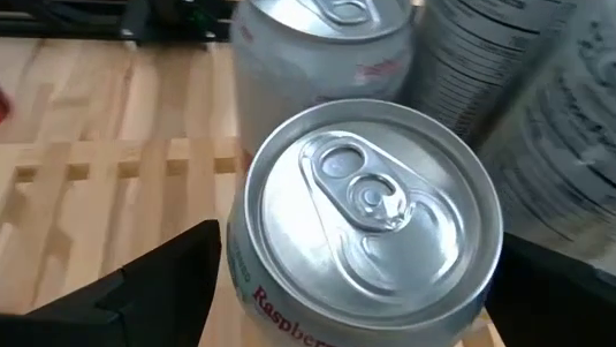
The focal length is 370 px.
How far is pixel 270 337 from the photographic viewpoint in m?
0.083

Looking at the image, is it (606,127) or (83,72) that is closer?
(606,127)

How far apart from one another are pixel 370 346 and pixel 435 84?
0.095m

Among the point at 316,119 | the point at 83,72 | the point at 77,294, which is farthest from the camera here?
the point at 83,72

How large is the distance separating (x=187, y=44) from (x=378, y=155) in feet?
1.655

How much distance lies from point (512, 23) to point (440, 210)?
0.216 ft

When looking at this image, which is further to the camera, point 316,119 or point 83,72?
point 83,72

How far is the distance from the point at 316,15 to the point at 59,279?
17.1 centimetres

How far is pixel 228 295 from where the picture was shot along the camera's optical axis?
18.6cm

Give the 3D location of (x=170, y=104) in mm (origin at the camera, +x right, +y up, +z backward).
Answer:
(-168, 85, -463)

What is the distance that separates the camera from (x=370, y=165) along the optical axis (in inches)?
3.33

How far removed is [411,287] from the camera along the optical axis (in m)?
0.074

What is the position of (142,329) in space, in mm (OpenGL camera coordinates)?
(-29, -27, -66)

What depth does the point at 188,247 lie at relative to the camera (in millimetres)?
85

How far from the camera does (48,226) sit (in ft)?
0.634

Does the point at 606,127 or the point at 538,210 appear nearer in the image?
the point at 606,127

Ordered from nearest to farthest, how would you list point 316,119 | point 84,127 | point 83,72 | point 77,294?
point 77,294 < point 316,119 < point 84,127 < point 83,72

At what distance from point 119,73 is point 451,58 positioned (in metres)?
0.471

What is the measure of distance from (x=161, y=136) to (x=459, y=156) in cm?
40.6

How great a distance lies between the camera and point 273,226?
0.259ft

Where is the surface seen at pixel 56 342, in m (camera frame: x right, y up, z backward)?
(-0.032, -0.021, -0.047)

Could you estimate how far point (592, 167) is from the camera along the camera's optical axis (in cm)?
8.1

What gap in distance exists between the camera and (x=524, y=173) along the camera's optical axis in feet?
0.319
